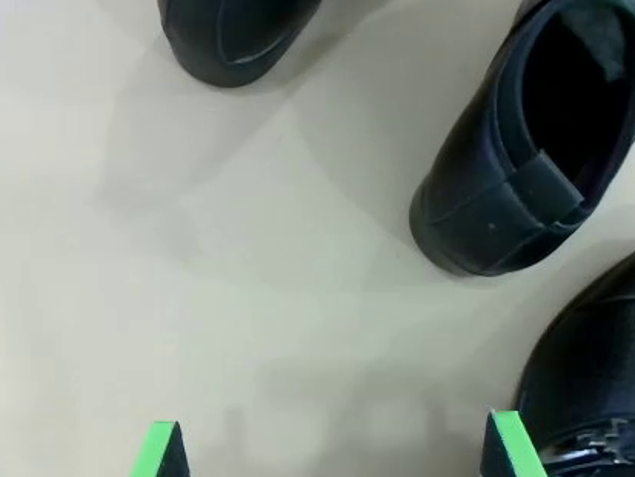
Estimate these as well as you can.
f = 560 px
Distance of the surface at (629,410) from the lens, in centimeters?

21.4 cm

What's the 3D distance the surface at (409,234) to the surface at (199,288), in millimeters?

107 mm

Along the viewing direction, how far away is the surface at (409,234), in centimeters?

27.9 cm

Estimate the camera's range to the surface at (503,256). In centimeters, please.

22.4 cm

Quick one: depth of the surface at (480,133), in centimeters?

21.0 cm

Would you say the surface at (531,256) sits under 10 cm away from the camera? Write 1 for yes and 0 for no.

0

